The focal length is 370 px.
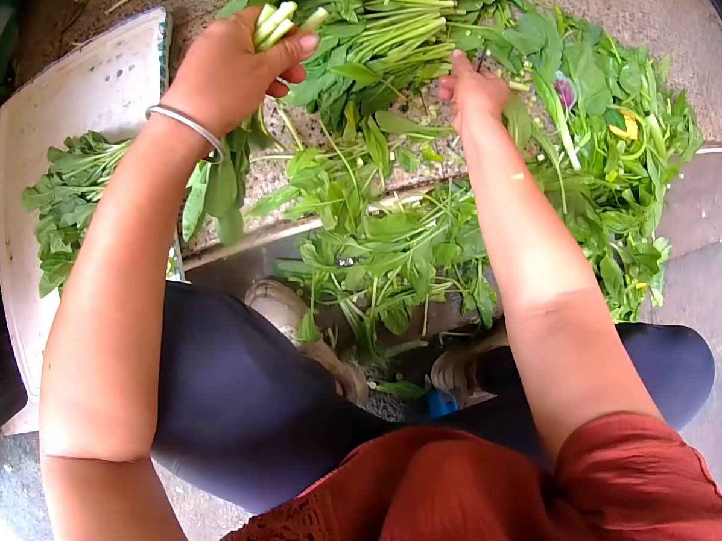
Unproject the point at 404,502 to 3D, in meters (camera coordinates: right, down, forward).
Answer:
(0.021, 0.130, 0.179)

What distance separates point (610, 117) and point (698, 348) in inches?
12.71

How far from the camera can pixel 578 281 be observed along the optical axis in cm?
26.0

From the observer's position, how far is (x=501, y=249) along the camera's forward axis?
1.007 feet

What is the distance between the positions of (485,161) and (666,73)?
20.17 inches

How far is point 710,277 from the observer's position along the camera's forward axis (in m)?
0.663

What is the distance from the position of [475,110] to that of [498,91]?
1.96 inches

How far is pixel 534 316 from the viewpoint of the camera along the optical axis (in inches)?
10.62

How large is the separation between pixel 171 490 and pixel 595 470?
98.3cm

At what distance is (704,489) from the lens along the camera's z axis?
10.1 centimetres

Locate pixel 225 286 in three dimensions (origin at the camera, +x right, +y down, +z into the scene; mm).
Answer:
(-258, 27, 672)

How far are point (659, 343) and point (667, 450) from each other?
23.5 centimetres

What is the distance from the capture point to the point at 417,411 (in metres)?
0.717

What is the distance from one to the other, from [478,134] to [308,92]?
8.59 inches

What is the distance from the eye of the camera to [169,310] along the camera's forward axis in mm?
247

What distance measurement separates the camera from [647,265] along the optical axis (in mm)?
502

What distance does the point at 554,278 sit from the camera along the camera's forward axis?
26.6 centimetres

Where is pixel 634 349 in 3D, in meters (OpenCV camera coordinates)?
(0.294, 0.082, 0.316)
